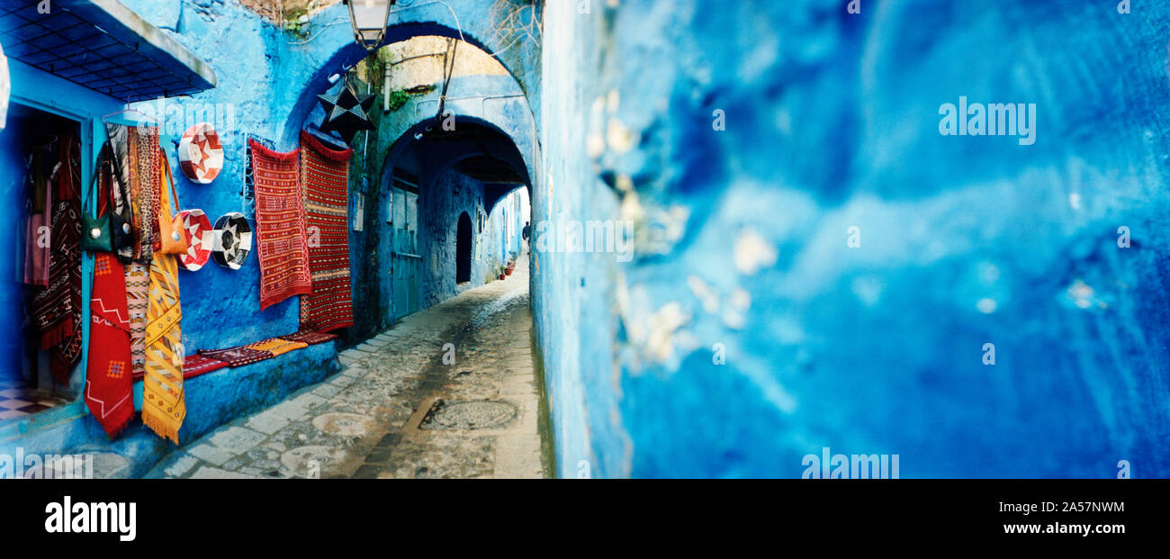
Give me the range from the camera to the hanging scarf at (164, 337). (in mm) 3523
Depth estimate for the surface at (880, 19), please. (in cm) 139.4
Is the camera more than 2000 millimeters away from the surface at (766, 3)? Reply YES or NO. NO.
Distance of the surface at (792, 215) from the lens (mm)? 1430
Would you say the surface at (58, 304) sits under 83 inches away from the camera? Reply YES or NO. NO.
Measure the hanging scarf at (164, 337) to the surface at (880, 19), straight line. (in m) 4.296
